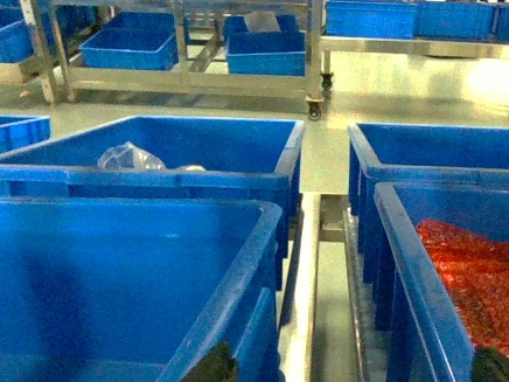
left or right of the gripper, the box at pixel (82, 277)? Tell me briefly. -> My answer: left.
how far in front of the tool tip is the box at pixel (82, 277), along the approach
Measure in centimetres. Tell me briefly. -> Approximately 26.0 cm.
